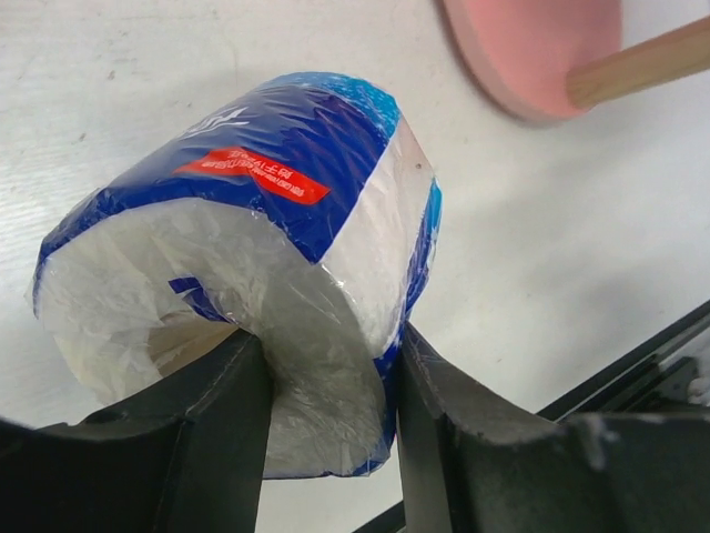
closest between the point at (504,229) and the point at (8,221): the point at (8,221)
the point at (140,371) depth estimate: 12.8 centimeters
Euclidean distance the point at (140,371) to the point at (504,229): 29.8 centimeters
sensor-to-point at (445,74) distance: 33.8 centimeters
